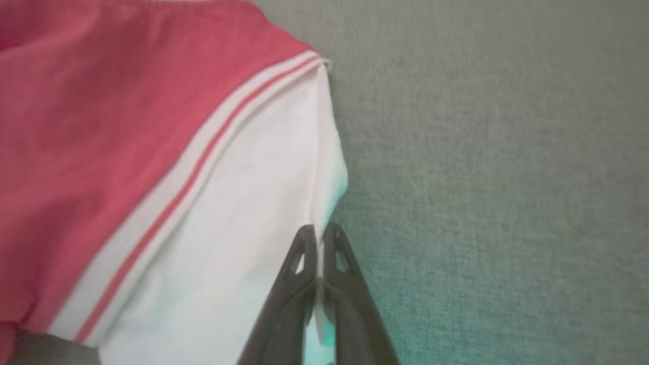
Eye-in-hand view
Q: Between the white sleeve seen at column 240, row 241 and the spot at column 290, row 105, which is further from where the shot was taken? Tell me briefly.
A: The spot at column 290, row 105.
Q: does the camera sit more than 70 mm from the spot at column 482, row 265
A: Yep.
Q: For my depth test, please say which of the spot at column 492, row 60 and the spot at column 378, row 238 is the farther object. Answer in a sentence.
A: I think the spot at column 492, row 60.
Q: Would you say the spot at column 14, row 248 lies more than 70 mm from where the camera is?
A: Yep.
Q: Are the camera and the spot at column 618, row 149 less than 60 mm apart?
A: Nope.
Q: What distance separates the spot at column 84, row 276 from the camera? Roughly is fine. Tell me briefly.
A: Close to 110 mm.
